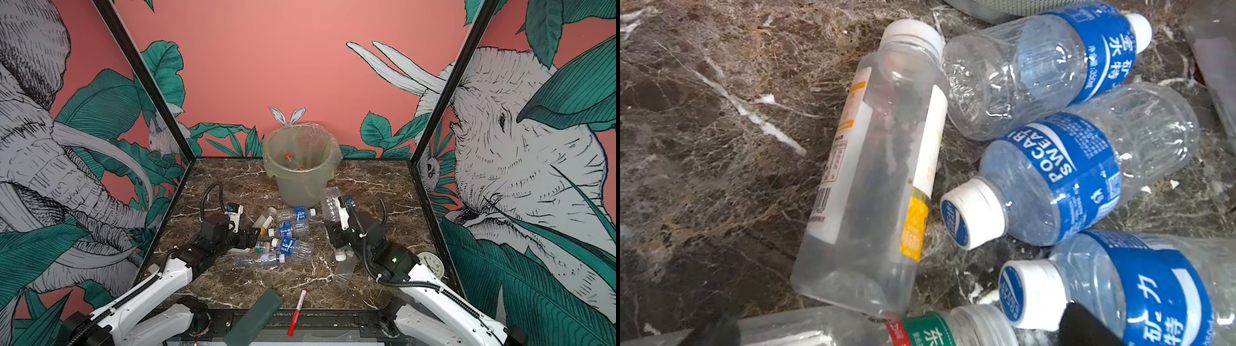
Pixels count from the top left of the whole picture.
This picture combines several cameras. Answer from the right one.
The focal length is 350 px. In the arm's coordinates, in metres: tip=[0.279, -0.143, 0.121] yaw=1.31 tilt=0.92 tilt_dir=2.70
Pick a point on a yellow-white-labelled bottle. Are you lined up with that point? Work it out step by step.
Yellow-white-labelled bottle: at (877, 166)
Where the gripper would land if lowered vertically: (860, 314)
Error right in the picture ≈ 0.005 m
Error up in the picture ≈ 0.058 m
Picture right, in the arm's axes = (cos(yaw), sin(yaw)) = (cos(1.31), sin(1.31)) = (0.258, 0.966)
Picture up, in the arm's axes = (-sin(yaw), cos(yaw)) = (-0.966, 0.258)
Move = error right × picture right + error up × picture up = 0.005 × (0.258, 0.966) + 0.058 × (-0.966, 0.258) = (-0.055, 0.020) m
Target = tip + move = (0.279, -0.143) + (-0.055, 0.020) = (0.224, -0.123) m
Length of the move = √((-0.055)² + 0.020²) = 0.059 m
Lined up (within 0.02 m)? 0.059 ≥ 0.02, so no
